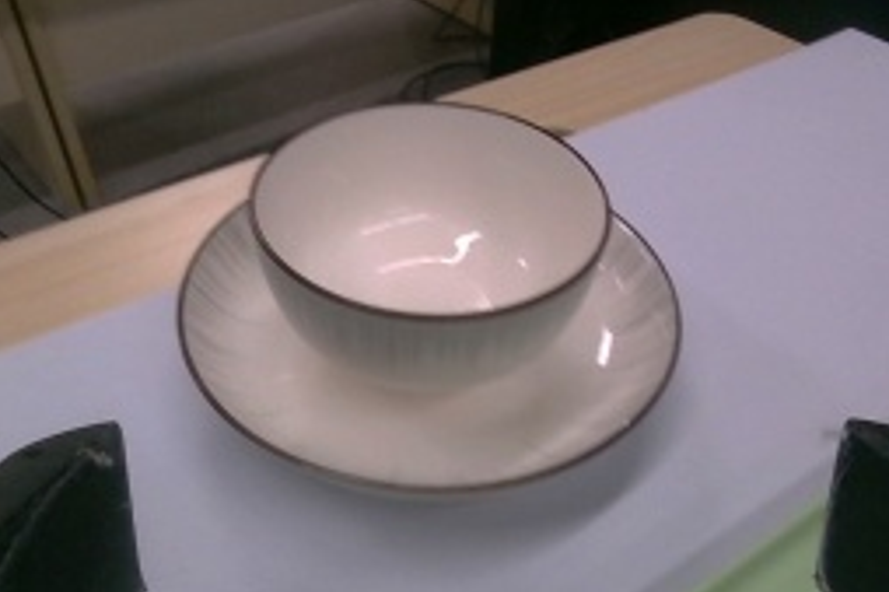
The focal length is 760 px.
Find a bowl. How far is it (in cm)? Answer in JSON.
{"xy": [432, 208], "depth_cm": 29.1}
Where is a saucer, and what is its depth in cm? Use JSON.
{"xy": [498, 432], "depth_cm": 26.9}
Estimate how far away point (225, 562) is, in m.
0.240
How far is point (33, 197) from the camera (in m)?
1.427
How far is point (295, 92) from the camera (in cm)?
166.5
